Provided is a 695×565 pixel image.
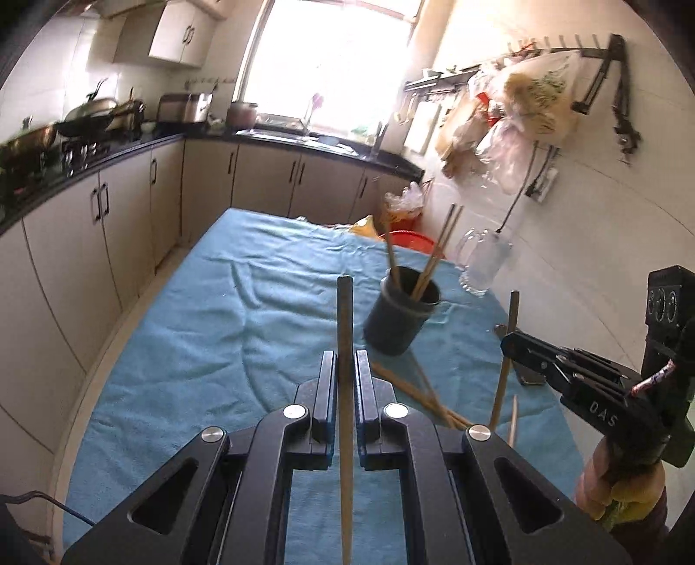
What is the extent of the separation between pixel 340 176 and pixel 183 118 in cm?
100.5

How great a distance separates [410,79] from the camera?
146.6 centimetres

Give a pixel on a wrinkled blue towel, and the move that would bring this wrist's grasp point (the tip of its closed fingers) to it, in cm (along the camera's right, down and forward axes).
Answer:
(226,330), offset (-15.0, 1.7, 18.1)

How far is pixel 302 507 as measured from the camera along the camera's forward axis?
0.175 metres

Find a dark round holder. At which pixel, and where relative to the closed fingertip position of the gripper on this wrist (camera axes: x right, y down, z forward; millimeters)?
[402,314], offset (70, -3, 194)

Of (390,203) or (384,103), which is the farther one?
(384,103)

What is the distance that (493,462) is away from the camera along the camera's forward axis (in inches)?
2.11

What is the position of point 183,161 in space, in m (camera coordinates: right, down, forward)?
(-0.966, -0.760, 1.244)

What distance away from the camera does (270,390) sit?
0.269 metres

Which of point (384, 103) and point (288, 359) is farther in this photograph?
point (384, 103)

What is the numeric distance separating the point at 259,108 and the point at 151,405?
6.965ft

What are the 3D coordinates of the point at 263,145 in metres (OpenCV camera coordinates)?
(-0.455, -0.792, 1.267)

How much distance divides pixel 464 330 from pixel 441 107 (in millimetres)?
1412

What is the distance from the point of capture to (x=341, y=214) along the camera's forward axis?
155.9 centimetres

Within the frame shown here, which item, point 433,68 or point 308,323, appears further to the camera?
point 433,68

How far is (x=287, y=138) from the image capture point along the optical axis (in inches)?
55.75

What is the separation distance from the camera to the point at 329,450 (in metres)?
0.071

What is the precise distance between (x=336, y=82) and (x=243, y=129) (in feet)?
2.562

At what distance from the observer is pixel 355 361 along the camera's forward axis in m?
0.116

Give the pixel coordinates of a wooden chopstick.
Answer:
[344,322]
